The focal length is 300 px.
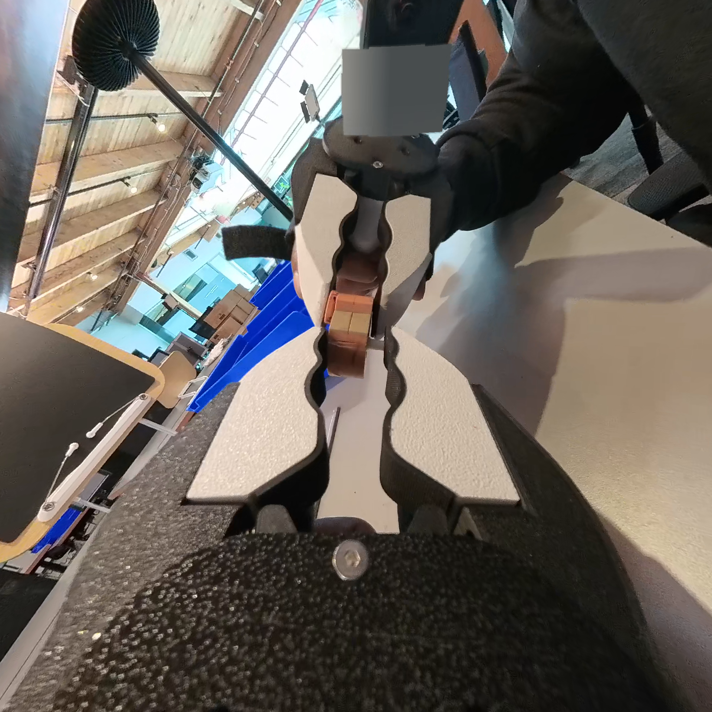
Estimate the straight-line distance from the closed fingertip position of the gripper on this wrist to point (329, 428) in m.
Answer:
0.20

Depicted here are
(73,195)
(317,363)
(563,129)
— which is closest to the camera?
(317,363)

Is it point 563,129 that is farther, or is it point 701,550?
point 563,129

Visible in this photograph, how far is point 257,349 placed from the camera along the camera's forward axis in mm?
377

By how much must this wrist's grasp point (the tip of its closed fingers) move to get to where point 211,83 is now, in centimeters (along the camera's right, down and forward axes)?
(-226.0, -425.7, 454.4)

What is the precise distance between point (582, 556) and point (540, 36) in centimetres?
36.6

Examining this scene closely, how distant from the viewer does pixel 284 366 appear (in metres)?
0.10

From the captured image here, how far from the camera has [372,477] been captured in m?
0.24

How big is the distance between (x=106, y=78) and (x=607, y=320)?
1.93 meters

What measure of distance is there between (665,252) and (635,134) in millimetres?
792

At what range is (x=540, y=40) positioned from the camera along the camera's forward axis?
24.3 cm

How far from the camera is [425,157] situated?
181 mm

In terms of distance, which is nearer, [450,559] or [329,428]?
[450,559]

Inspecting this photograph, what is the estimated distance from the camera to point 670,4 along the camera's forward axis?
15.7 centimetres

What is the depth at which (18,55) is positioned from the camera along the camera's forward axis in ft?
5.18

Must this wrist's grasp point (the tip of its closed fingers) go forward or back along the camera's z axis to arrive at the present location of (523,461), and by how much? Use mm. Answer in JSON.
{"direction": "back", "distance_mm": 73}

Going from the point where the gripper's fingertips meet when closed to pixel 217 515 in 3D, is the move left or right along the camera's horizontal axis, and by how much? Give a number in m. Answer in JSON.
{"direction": "left", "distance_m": 0.026}

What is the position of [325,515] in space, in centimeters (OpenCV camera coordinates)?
(-2.5, 13.2, 24.8)

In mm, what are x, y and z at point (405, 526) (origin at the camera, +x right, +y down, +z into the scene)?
(31, 106, 186)

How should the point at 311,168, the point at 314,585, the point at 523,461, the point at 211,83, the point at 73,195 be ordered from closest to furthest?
the point at 314,585, the point at 523,461, the point at 311,168, the point at 73,195, the point at 211,83

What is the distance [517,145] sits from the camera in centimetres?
27.2

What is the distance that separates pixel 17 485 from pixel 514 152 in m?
0.73

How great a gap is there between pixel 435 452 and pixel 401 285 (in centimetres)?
9.6

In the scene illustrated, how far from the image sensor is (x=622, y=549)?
11.6 cm

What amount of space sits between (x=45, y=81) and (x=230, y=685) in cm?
283.4

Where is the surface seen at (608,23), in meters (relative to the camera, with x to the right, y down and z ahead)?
(0.158, -0.208, 0.187)

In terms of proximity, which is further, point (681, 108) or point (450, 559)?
point (681, 108)
